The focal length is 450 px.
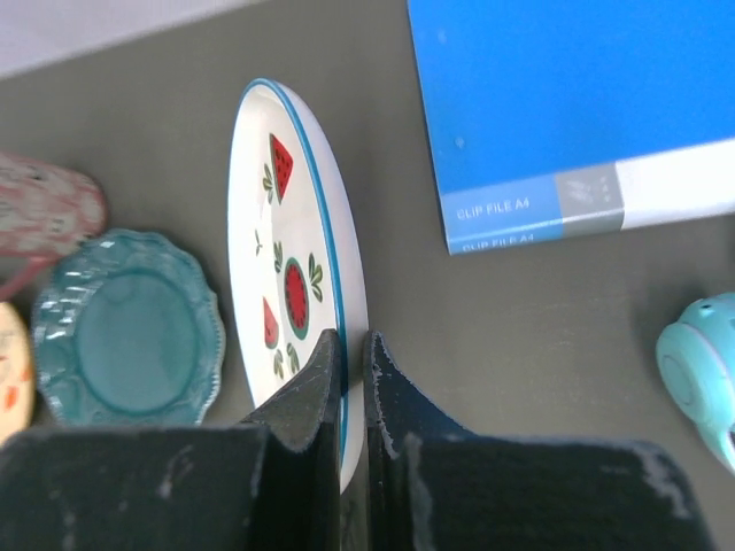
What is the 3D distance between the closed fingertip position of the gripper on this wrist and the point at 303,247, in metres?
0.063

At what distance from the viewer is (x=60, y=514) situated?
0.099ft

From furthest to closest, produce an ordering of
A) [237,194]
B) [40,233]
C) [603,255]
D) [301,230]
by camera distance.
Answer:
[40,233], [603,255], [237,194], [301,230]

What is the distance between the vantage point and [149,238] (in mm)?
401

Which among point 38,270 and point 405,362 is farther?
point 38,270

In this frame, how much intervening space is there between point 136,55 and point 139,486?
0.510 meters

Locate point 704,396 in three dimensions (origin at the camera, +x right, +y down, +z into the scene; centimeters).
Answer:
(20.3, 7.0, 26.7)

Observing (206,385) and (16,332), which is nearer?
(206,385)

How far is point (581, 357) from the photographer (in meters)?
0.341

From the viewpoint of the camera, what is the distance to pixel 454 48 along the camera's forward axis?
0.355m

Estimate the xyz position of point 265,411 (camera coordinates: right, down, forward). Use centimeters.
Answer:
(-1.9, 2.5, 8.3)

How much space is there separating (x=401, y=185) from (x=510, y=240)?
0.099 m

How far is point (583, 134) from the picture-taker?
12.96 inches

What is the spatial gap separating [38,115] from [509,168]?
1.541 feet

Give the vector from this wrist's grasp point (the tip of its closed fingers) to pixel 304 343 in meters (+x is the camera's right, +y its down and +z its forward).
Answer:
(-0.024, 0.008, 0.048)

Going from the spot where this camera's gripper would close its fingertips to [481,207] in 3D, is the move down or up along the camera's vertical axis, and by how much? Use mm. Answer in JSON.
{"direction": "up", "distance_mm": 75}

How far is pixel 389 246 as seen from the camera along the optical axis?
1.232ft

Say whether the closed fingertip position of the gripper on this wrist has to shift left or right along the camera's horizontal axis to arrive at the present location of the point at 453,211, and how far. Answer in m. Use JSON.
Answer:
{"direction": "right", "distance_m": 0.070}

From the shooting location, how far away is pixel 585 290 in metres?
0.342

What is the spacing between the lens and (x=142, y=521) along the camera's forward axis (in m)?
0.030

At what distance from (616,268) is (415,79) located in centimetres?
21.9

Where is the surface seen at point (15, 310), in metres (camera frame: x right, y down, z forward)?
(-0.362, 0.032, 0.458)

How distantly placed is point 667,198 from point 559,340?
0.415ft

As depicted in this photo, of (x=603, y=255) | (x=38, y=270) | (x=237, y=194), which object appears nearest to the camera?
(x=237, y=194)

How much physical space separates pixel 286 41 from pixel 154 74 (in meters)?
0.137

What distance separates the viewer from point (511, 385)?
352 mm

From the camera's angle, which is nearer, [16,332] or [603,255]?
[603,255]
